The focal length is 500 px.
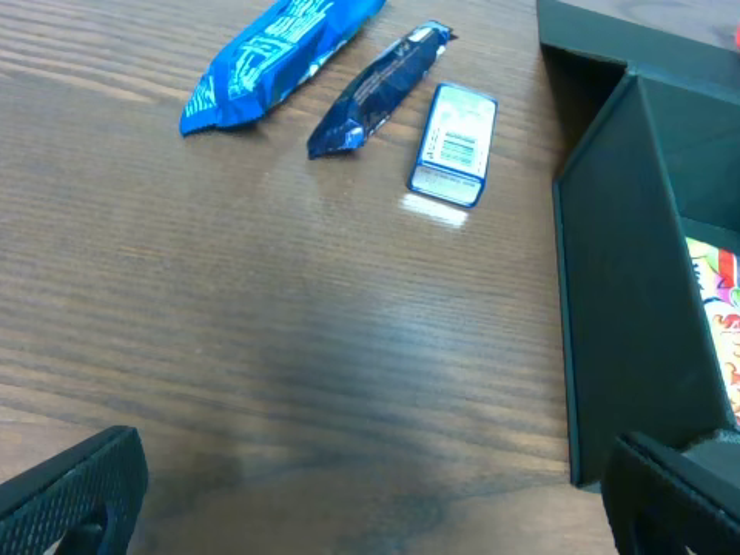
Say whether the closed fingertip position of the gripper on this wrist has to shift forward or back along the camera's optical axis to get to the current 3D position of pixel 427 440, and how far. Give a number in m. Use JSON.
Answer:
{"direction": "forward", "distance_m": 0.109}

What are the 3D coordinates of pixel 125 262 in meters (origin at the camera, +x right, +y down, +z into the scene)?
(-0.109, -0.007, 0.223)

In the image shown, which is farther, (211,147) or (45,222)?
(211,147)

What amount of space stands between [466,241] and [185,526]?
0.183 m

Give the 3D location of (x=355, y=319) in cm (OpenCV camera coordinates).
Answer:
(-0.7, 1.9, 22.9)

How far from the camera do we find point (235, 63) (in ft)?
0.844

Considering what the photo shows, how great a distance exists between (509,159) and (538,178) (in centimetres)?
2.1

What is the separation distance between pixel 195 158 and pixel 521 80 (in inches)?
9.43

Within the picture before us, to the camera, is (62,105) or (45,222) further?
(62,105)

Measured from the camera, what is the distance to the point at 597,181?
0.255 meters

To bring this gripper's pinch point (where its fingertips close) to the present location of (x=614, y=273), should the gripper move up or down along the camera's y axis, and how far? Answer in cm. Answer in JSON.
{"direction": "up", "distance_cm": 3.5}

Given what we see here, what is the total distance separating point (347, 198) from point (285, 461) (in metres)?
0.139

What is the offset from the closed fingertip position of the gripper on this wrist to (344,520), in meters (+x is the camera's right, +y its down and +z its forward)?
(-0.008, 0.055, 0.087)

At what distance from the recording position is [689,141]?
0.261 metres

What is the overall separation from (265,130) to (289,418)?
167mm

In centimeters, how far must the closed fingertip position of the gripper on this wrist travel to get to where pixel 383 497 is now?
10.6

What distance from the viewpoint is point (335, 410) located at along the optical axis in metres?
0.204

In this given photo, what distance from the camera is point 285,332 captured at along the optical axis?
21.9 cm

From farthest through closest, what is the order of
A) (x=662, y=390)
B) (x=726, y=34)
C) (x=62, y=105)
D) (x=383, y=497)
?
(x=726, y=34) → (x=62, y=105) → (x=383, y=497) → (x=662, y=390)

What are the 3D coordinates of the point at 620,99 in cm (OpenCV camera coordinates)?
(12.6, -8.9, 24.9)

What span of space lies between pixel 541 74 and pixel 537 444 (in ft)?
0.923

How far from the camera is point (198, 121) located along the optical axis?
26.4 centimetres

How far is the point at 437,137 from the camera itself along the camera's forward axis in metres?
0.274

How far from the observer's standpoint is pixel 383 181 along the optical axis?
28.1 cm

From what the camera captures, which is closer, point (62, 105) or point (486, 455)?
point (486, 455)

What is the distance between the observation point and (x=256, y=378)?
0.673 feet

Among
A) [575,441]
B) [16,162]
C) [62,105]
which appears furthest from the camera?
[62,105]
